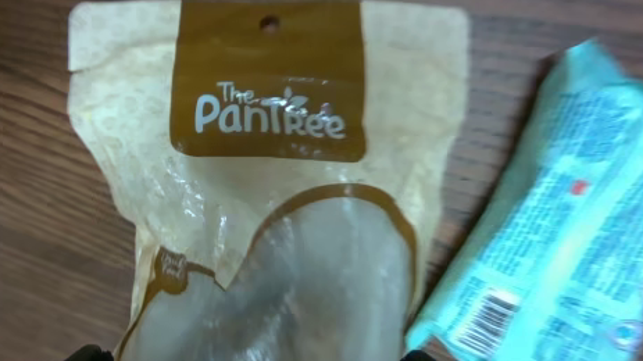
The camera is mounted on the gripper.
Can you tell how far the barcode at (481, 338) is from the camera?
1) 9.2 centimetres
2) 17.0 centimetres
3) 31.5 centimetres
Answer: 2)
How far off is the mint packet at (589, 240) from whoever took this picture?
1) 15.8 centimetres
2) 9.3 centimetres
3) 26.8 centimetres
4) 45.4 centimetres
Answer: 1)
how long is the barcode at (481, 338)
1) 2.6 centimetres
2) 4.0 centimetres
Answer: 1)
Tell me how wide the barcode at (481, 338) is. (in centimetres)
Answer: 1.3 centimetres
